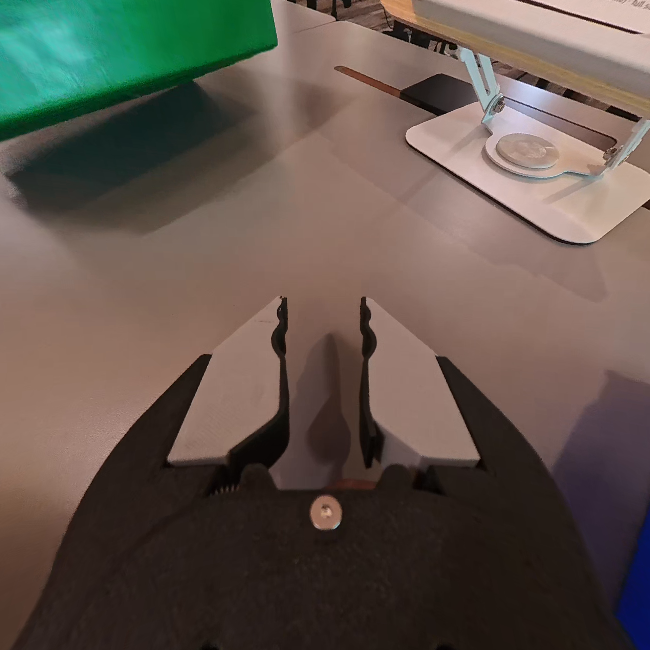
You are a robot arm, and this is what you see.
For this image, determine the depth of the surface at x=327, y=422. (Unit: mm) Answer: 162 mm
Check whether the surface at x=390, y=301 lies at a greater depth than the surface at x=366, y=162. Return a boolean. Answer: False
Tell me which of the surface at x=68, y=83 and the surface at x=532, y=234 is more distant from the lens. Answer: The surface at x=532, y=234
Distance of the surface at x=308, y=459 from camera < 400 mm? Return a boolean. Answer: True
